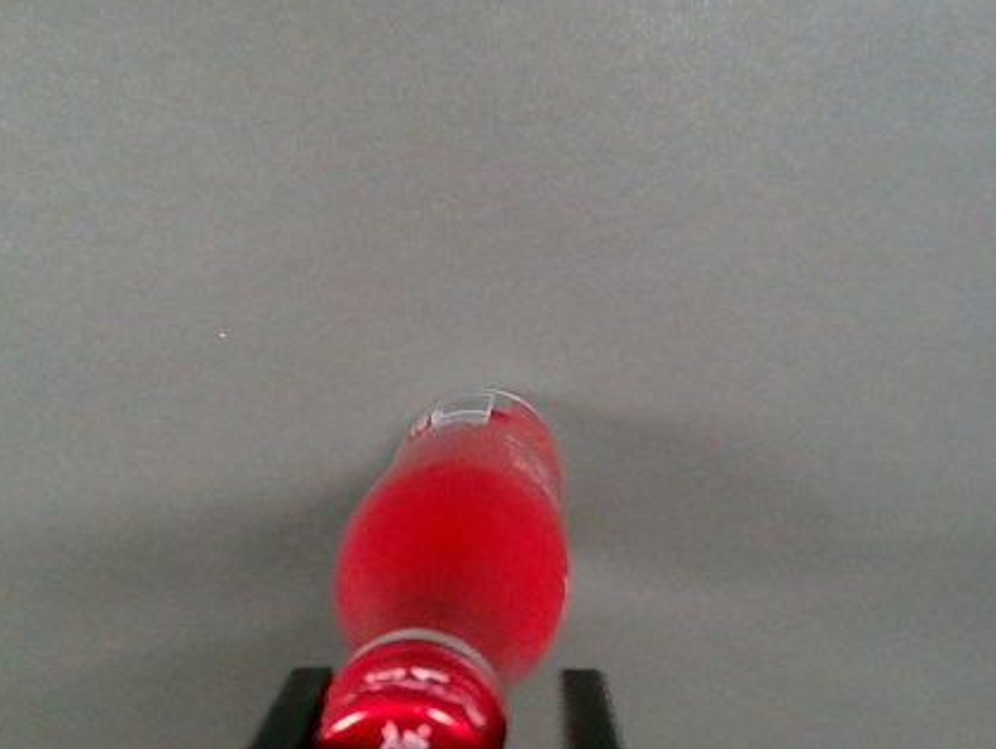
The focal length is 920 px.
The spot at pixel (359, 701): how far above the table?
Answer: 17.6 cm
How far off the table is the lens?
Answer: 29.3 cm
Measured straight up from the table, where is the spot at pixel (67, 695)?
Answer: 0.0 cm
